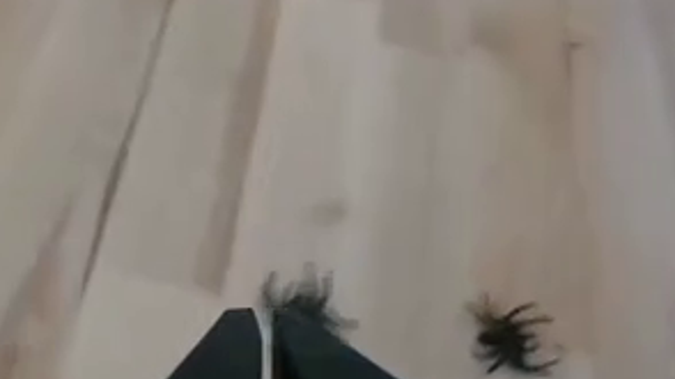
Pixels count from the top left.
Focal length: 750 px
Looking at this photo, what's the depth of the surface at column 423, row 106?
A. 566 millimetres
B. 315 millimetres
B
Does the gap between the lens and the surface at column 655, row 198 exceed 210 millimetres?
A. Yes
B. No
A
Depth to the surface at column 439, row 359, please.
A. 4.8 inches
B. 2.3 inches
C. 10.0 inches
C
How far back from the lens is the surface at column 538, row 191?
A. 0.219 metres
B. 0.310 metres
B
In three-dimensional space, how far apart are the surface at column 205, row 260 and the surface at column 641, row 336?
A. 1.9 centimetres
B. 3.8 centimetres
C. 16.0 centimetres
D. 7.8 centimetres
C
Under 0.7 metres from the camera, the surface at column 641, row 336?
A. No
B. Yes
B
